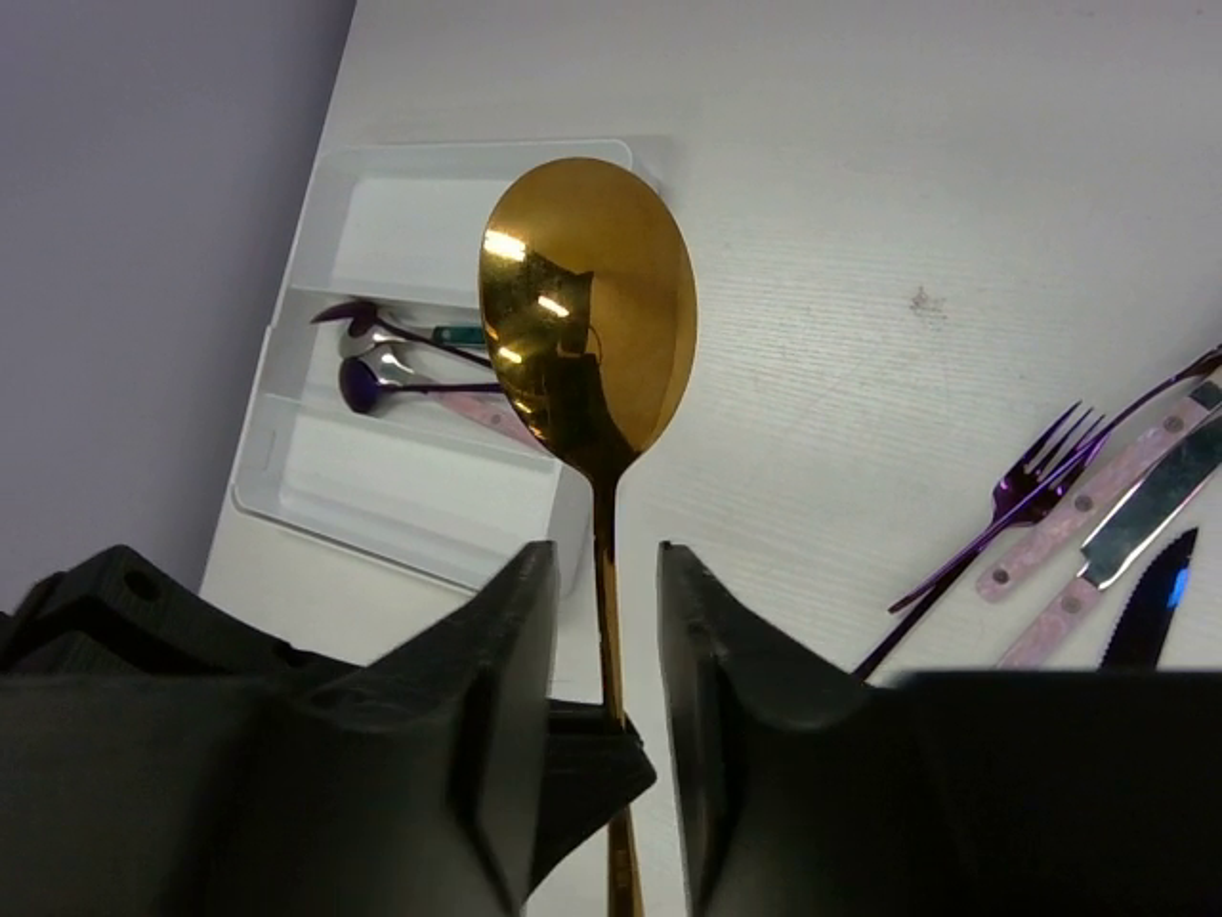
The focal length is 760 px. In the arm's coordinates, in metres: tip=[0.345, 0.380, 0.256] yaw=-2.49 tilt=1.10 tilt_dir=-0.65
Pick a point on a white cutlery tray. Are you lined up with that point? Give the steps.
White cutlery tray: pixel (417, 488)
Spot straight below the gripper: (847, 577)
Offset right in the picture ≈ -0.270 m
Offset up in the picture ≈ 0.060 m
Picture right, in the arm's axes = (cos(yaw), sin(yaw)) = (cos(-2.49), sin(-2.49)) = (-0.795, -0.606)
Picture up, in the arm's axes = (-sin(yaw), cos(yaw)) = (0.606, -0.795)
Move = offset right × picture right + offset up × picture up = -0.270 × (-0.795, -0.606) + 0.060 × (0.606, -0.795) = (0.251, 0.116) m
Goal = tip + move = (0.345, 0.380) + (0.251, 0.116) = (0.596, 0.496) m
Distance to move = √(0.251² + 0.116²) = 0.277 m
Lined up (within 0.02 m)? 0.277 ≥ 0.02, so no
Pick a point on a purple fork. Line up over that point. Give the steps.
Purple fork: pixel (1024, 501)
Spot straight below the gripper: (847, 577)
Offset right in the picture ≈ 0.078 m
Offset up in the picture ≈ 0.032 m
Picture right, in the arm's axes = (cos(yaw), sin(yaw)) = (cos(-2.49), sin(-2.49)) = (-0.795, -0.606)
Picture up, in the arm's axes = (-sin(yaw), cos(yaw)) = (0.606, -0.795)
Move = offset right × picture right + offset up × picture up = 0.078 × (-0.795, -0.606) + 0.032 × (0.606, -0.795) = (-0.043, -0.073) m
Goal = tip + move = (0.345, 0.380) + (-0.043, -0.073) = (0.302, 0.307) m
Distance to move = √((-0.043)² + (-0.073)²) = 0.085 m
Lined up already (within 0.02 m)? 0.085 ≥ 0.02, so no
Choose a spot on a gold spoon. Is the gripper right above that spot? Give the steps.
Gold spoon: pixel (587, 285)
Spot straight below the gripper: (847, 577)
Offset right in the picture ≈ 0.010 m, ignoring height (the point only appears left of the landing spot because of the viewpoint)
Offset up in the picture ≈ 0.045 m
Picture right, in the arm's axes = (cos(yaw), sin(yaw)) = (cos(-2.49), sin(-2.49)) = (-0.795, -0.606)
Picture up, in the arm's axes = (-sin(yaw), cos(yaw)) = (0.606, -0.795)
Move = offset right × picture right + offset up × picture up = 0.010 × (-0.795, -0.606) + 0.045 × (0.606, -0.795) = (0.019, -0.042) m
Goal = tip + move = (0.345, 0.380) + (0.019, -0.042) = (0.364, 0.338) m
Distance to move = √(0.019² + (-0.042)²) = 0.046 m
Lined up (within 0.02 m)? 0.046 ≥ 0.02, so no
